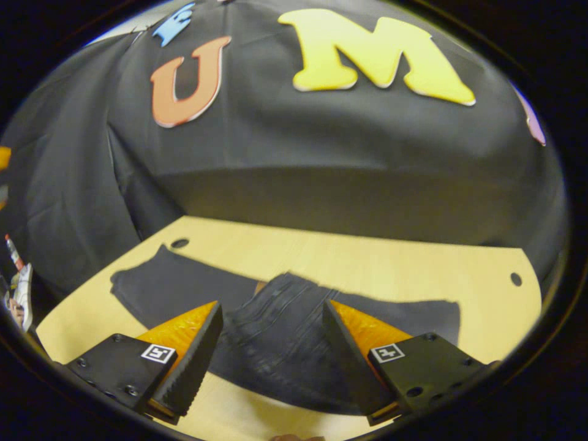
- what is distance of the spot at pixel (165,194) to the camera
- In camera coordinates, the spot at pixel (165,194) has a depth of 51.7 cm.
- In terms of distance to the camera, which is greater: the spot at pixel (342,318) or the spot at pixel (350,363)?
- Of the spot at pixel (342,318) and the spot at pixel (350,363), the one with the larger depth is the spot at pixel (342,318).
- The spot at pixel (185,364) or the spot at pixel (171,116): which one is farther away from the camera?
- Of the spot at pixel (185,364) and the spot at pixel (171,116), the more distant from the viewpoint is the spot at pixel (171,116).
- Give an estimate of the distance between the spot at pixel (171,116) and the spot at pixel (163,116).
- The estimated distance from the spot at pixel (163,116) to the spot at pixel (171,116) is 3.3 cm.
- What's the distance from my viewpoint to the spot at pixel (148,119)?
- The photo places the spot at pixel (148,119) at a depth of 37.9 cm.
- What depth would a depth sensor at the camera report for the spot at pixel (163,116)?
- The distance from the camera to the spot at pixel (163,116) comes out to 37.7 cm.
